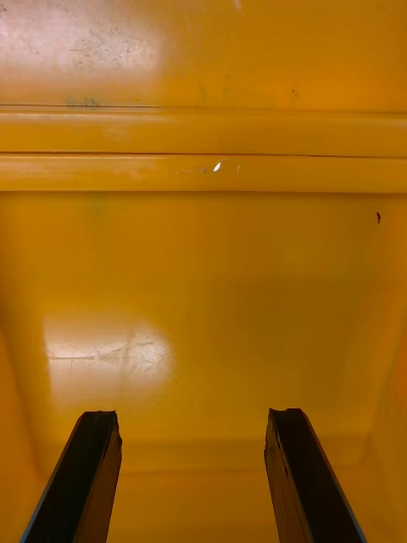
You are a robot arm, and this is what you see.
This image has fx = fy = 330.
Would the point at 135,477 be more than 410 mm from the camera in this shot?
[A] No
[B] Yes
[A] No
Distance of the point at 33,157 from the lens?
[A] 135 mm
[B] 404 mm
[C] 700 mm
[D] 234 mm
[A] 135 mm
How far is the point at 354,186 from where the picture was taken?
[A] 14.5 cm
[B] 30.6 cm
[A] 14.5 cm
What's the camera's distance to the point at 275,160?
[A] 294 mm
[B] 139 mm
[B] 139 mm
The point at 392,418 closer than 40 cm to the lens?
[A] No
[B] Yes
[B] Yes
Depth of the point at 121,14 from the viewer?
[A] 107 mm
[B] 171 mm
[B] 171 mm
